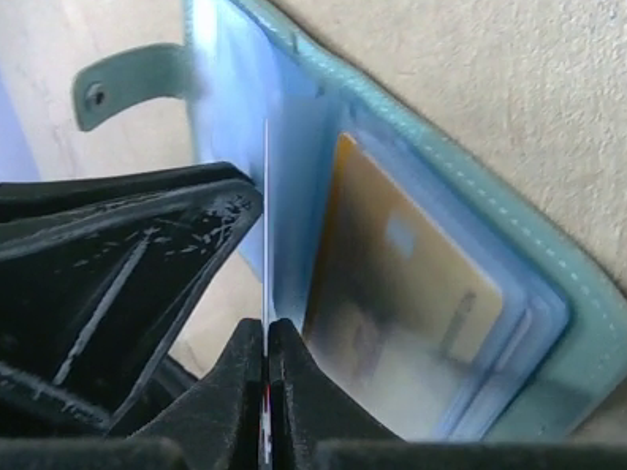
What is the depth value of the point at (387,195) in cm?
13.6 centimeters.
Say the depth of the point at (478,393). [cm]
13.1 centimeters.
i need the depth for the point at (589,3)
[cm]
9.4 centimeters.
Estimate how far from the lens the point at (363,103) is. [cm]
14.0 centimeters.
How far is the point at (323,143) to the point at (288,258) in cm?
4.4 centimeters.
